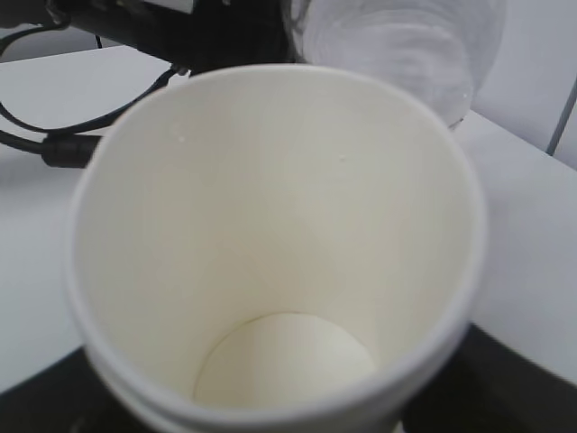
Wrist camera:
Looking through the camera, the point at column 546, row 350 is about 22.0 cm away.
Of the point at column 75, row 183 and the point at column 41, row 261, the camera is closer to the point at column 41, row 261.
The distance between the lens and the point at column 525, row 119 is 38.8 cm.
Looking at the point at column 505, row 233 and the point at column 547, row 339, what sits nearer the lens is the point at column 547, row 339.
